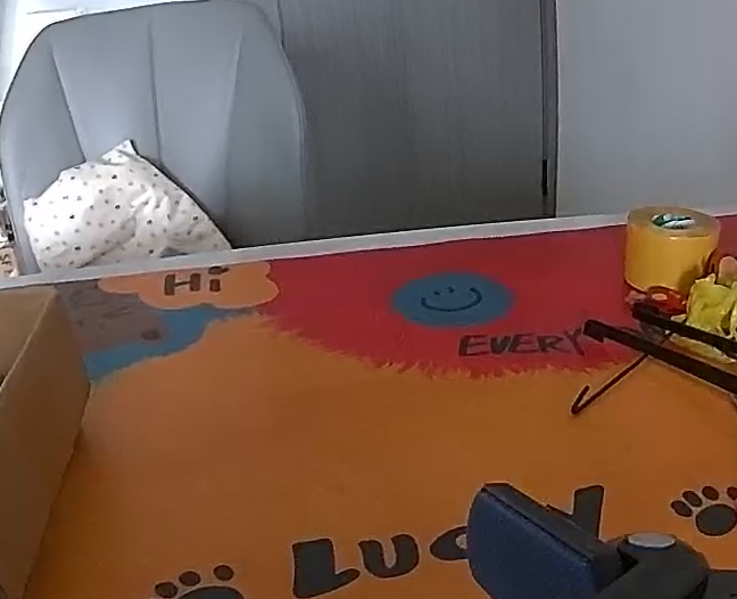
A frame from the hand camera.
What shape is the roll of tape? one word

Cylindrical

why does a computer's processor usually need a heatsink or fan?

It gives off heat as it runs, and without cooling it would slow down or shut off to avoid damage.

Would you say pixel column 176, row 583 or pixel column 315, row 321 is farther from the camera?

pixel column 315, row 321

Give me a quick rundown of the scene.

A table with a bright orange, red and blue printed surface fills most of the view, with a cardboard box at the left edge and a roll of tape, a crinkly yellow item and a black hanger-like object on the right. Behind it is a grey padded chair with a spotted white cushion. Part of a dark blue and black device, probably the gripper, shows at the bottom.

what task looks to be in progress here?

It's not clear, since the gripper doesn't appear to be holding anything, but it may be about to handle the items on the table.

